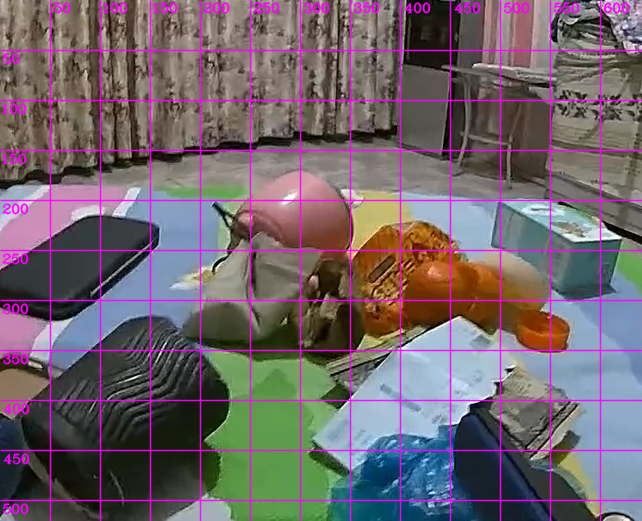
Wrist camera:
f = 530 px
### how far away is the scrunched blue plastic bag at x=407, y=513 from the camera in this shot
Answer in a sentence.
In this image, the depth of the scrunched blue plastic bag at x=407, y=513 is roughly 161 millimetres.

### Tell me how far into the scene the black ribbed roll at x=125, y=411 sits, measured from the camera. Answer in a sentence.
The scene depth at the black ribbed roll at x=125, y=411 is 178 millimetres.

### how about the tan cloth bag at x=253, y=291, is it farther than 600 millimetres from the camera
no

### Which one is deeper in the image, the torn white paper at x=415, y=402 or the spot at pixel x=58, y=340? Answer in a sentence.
Between the spot at pixel x=58, y=340 and the torn white paper at x=415, y=402, the object deeper in the scene is the spot at pixel x=58, y=340.

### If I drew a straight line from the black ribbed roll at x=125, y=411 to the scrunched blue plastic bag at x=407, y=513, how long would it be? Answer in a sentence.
Taking depth into account, the black ribbed roll at x=125, y=411 and the scrunched blue plastic bag at x=407, y=513 are 107 millimetres apart.

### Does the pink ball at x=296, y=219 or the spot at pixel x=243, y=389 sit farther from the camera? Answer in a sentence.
Comparing the spot at pixel x=243, y=389 and the pink ball at x=296, y=219, the more distant object is the pink ball at x=296, y=219.

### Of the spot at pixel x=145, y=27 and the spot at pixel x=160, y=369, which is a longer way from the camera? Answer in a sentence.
Measured from the camera, the farther of the spot at pixel x=145, y=27 and the spot at pixel x=160, y=369 is the spot at pixel x=145, y=27.

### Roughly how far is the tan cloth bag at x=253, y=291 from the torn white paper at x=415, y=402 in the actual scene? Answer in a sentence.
As the crow flies, the tan cloth bag at x=253, y=291 to the torn white paper at x=415, y=402 is 118 millimetres.

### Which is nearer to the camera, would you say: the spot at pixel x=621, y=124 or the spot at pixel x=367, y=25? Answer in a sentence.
Looking at the spot at pixel x=621, y=124 and the spot at pixel x=367, y=25, what sits nearer the lens is the spot at pixel x=621, y=124.

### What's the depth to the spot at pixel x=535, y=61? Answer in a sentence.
The picture puts the spot at pixel x=535, y=61 at a depth of 2603 millimetres.

